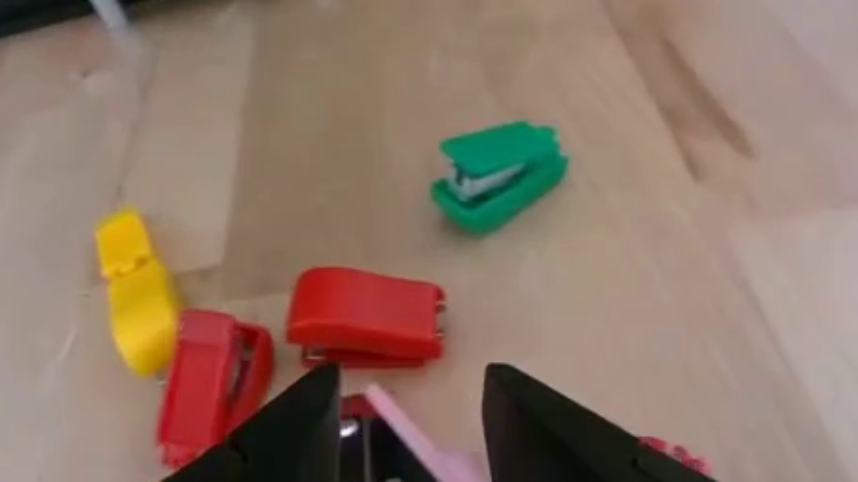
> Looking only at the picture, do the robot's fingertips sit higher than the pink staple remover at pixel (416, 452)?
Yes
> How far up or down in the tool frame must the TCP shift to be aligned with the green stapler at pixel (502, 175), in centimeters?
Up 2.5 cm
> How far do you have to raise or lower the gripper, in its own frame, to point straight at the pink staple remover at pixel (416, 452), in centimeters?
Down 2.5 cm
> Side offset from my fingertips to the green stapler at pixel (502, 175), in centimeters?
Right 3.1 cm
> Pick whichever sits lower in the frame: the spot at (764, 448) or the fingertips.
The spot at (764, 448)
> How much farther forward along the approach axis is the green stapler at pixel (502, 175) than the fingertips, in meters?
Approximately 0.073 m
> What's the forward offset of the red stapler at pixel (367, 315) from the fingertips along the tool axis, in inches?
Approximately 1.6 in
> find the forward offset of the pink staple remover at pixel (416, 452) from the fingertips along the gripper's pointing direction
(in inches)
Approximately 0.7 in
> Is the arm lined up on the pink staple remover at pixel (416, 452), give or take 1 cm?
No
